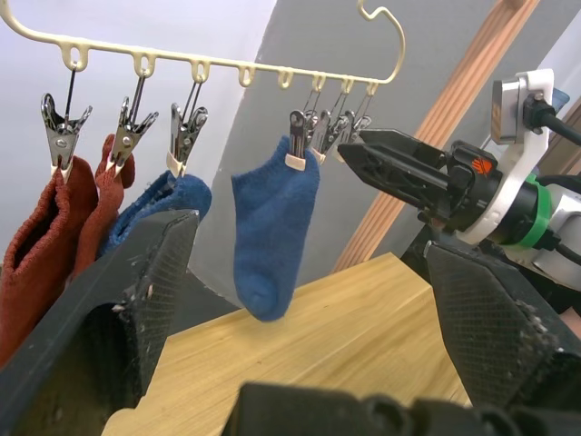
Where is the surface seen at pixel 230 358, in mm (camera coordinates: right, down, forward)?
(-60, 150, 402)

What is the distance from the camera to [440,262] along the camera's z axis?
99mm

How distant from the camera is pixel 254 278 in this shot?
0.39 m

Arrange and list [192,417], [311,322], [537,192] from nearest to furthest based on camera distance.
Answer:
[537,192], [192,417], [311,322]

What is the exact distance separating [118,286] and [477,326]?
0.07m

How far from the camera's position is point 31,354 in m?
0.06

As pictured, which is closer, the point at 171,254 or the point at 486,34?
the point at 171,254

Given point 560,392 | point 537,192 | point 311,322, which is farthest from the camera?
point 311,322

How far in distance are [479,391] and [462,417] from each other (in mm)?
32

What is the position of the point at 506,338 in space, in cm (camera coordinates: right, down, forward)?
(4.4, 2.3, 7.1)

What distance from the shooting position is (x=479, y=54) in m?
0.54

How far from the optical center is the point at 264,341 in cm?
43.5

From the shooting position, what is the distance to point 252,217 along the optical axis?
13.83 inches

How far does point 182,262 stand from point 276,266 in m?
0.28

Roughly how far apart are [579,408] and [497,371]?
13 mm

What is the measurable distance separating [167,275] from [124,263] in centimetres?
1.0

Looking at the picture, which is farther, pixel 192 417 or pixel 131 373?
pixel 192 417

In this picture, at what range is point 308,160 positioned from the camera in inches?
11.64

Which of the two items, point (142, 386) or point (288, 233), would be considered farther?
point (288, 233)

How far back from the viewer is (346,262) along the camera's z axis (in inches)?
27.17

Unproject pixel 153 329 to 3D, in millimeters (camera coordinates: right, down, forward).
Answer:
(-26, 21, 72)

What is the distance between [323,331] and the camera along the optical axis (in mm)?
475

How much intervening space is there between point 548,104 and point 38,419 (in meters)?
0.26
